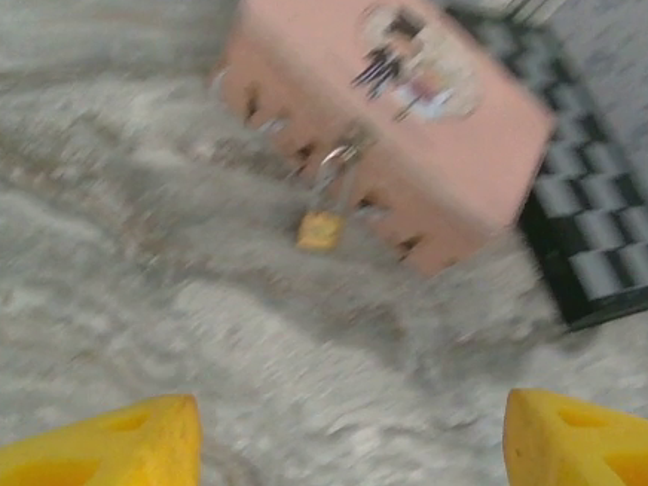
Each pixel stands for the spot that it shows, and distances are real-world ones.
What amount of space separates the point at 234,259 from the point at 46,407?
0.139m

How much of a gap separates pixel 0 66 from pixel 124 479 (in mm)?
381

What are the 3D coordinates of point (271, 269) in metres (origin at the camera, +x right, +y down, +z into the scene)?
(-0.036, 0.018, 0.399)

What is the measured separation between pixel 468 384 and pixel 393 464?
94 mm

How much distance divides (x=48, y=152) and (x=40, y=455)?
327mm

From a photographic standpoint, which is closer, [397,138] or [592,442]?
[592,442]

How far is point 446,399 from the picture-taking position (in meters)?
0.421

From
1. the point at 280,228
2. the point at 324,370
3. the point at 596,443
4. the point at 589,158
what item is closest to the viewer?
the point at 596,443

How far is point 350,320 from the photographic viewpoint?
411 mm

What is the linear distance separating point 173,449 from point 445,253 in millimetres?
365

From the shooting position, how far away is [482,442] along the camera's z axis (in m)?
0.419

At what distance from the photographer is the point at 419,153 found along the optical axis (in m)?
0.396

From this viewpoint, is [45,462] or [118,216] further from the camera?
[118,216]

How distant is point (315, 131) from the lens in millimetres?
415

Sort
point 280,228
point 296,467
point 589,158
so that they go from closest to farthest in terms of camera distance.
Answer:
1. point 296,467
2. point 280,228
3. point 589,158

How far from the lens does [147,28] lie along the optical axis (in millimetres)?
444

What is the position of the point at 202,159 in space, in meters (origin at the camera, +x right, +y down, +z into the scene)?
(-0.086, -0.059, 0.413)

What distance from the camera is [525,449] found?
8.5 centimetres

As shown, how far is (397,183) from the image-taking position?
40.8 centimetres

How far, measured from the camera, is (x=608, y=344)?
21.15 inches

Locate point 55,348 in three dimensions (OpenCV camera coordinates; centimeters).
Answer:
(-14.1, 5.5, 31.3)

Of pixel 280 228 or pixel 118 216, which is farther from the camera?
pixel 280 228

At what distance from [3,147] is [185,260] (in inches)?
4.96
